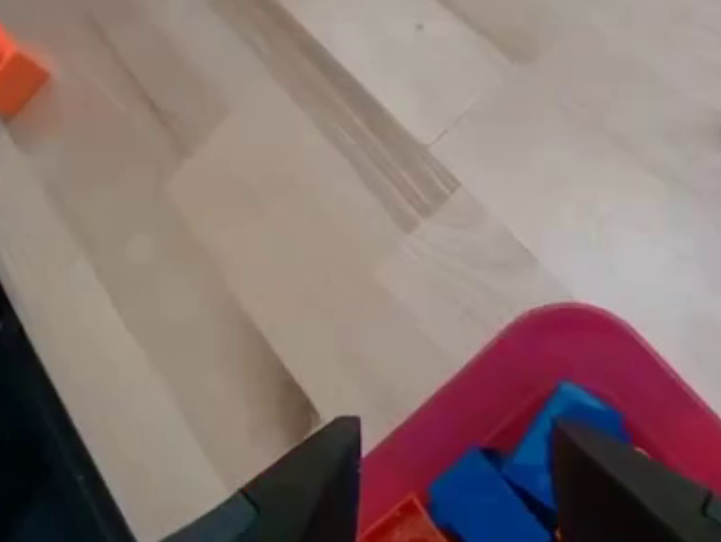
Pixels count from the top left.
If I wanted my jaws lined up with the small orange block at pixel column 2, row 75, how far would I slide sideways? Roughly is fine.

20 cm left

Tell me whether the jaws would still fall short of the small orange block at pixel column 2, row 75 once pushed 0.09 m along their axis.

Yes

